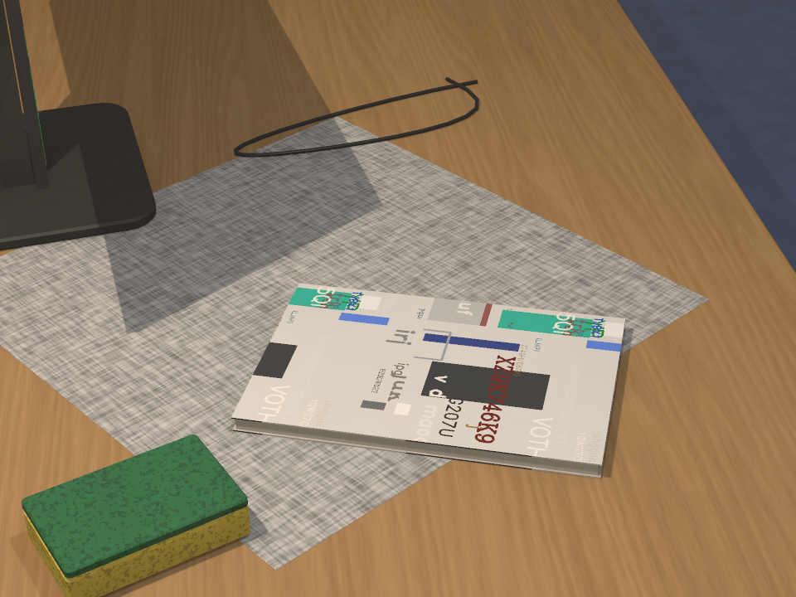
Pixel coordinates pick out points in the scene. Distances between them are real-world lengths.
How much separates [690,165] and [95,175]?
49.4cm

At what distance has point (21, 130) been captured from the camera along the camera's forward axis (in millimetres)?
1170

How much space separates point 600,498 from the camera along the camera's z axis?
882mm

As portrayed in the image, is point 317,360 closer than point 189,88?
Yes

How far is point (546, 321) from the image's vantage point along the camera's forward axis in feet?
3.35

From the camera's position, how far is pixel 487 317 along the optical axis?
1024 mm

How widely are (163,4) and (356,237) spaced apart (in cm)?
52.2

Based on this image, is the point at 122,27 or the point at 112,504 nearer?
the point at 112,504

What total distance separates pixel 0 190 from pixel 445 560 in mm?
548

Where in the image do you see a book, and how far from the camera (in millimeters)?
[439,379], 966 millimeters

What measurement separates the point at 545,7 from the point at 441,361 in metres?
0.65

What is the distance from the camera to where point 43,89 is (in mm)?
1370

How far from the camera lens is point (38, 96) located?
135.8 cm

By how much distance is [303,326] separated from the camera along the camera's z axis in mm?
1020

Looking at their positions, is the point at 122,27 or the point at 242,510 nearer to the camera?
the point at 242,510

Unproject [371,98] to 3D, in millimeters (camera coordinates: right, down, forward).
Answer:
(-24, -183, 1344)

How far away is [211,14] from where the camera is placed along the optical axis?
151.4 cm

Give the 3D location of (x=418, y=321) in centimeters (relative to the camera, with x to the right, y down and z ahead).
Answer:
(1.4, 1.6, 102.2)
